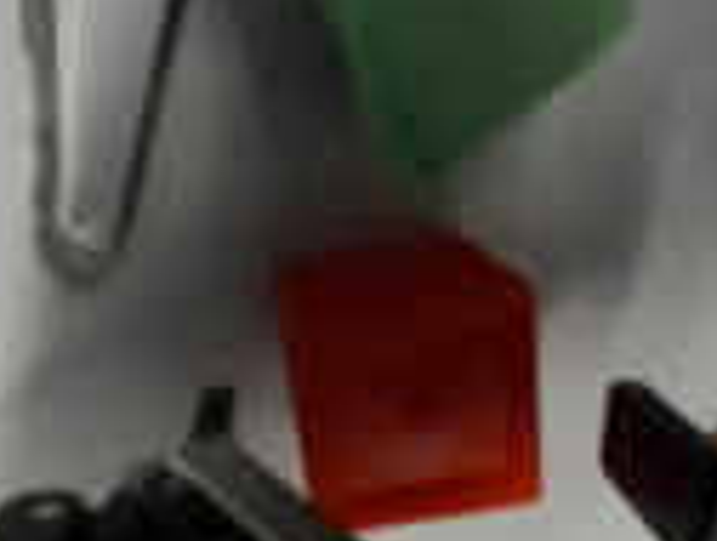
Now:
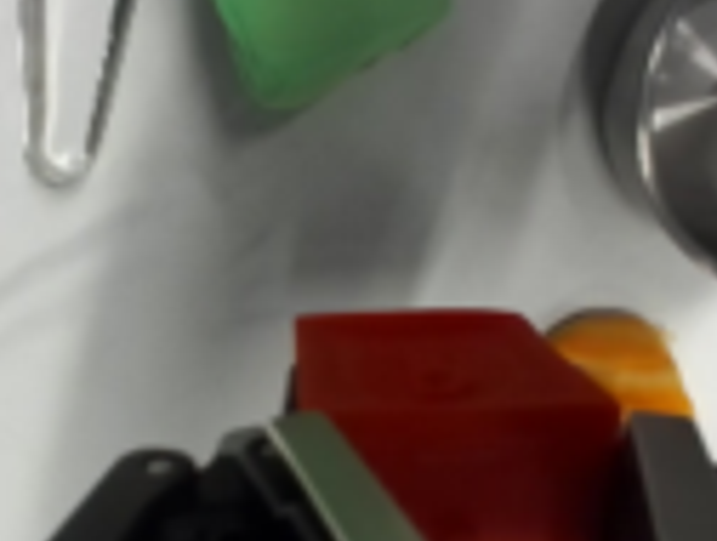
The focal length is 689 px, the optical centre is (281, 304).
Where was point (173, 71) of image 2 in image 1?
[236, 113]
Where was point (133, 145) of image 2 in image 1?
[181, 213]
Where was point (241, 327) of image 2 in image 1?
hidden
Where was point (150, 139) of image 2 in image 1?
[204, 205]
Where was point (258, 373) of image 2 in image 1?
hidden
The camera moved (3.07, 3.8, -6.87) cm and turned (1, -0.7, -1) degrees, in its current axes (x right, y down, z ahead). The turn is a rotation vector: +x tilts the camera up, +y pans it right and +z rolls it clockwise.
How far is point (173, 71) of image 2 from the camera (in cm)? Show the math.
Match in image 1: (236, 113)
Lens distortion: small
Without the rotation = (236, 113) rotated by (-1, 0.7, 1) degrees = (248, 125)
Shift in x = 248 − 173 = 75 px
Pixels from centre = 248 − 281 = -33 px
Depth = (focal length × move right − pixels from centre × move ahead) / shift = (689 × 3.07 − (-33) × (-6.87)) / 75 = (2115.23 − 226.71) / 75 = 1888.52 / 75 = 25.2 cm
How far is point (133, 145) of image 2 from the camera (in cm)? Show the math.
Match in image 1: (181, 213)
Lens distortion: small
Without the rotation = (181, 213) rotated by (-1, 0.7, 1) degrees = (191, 224)
Shift in y = 224 − 145 = 79 px
Pixels from centre = 224 − 304 = -80 px
Depth = (focal length × move down − pixels from centre × move ahead) / shift = (689 × 3.8 − (-80) × (-6.87)) / 79 = (2618.2 − 549.6) / 79 = 2068.6 / 79 = 26.2 cm
